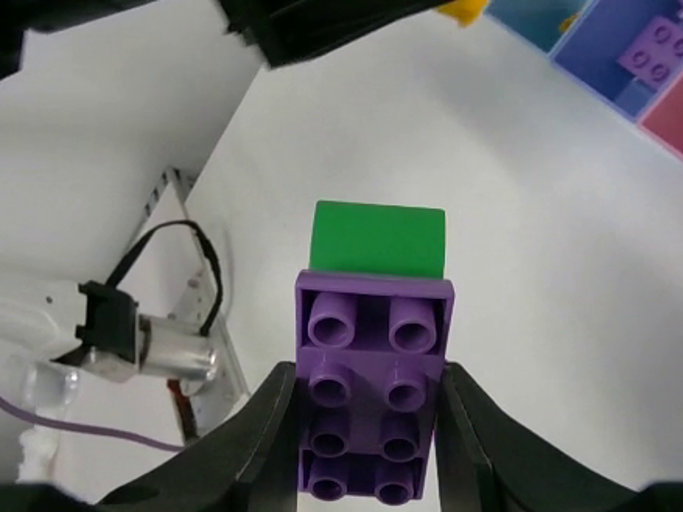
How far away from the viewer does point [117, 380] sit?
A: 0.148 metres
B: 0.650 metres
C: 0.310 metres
B
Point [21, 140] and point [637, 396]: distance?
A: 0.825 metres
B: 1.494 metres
A
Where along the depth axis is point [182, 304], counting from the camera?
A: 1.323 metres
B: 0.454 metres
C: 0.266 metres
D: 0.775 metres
D
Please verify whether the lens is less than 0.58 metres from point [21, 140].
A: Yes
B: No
B
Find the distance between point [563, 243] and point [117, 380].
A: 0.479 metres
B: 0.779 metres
A
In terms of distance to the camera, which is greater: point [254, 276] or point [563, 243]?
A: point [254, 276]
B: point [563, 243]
A
